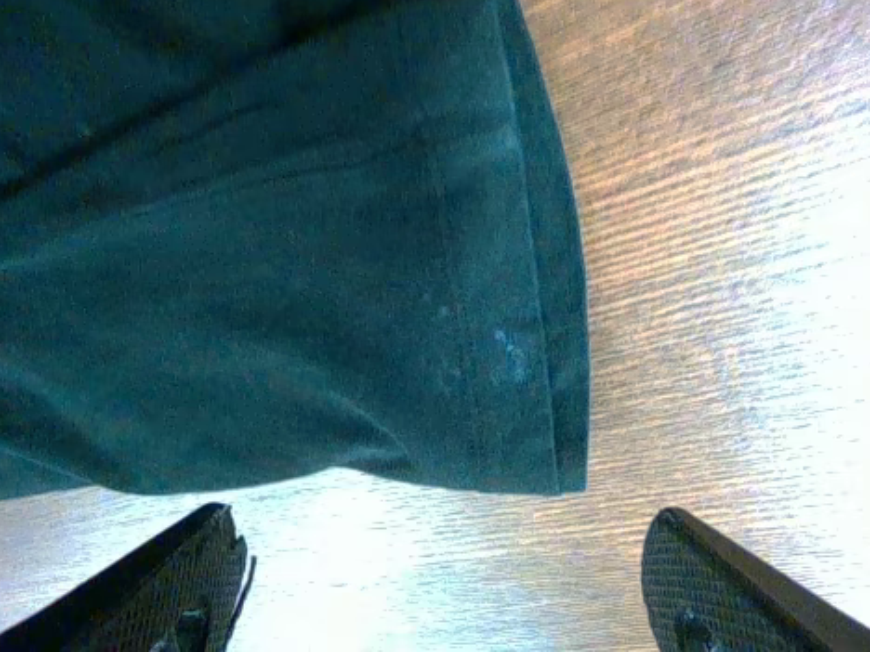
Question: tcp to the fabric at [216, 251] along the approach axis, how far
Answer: Approx. 9.9 cm.

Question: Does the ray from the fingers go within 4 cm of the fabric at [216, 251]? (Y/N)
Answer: N.

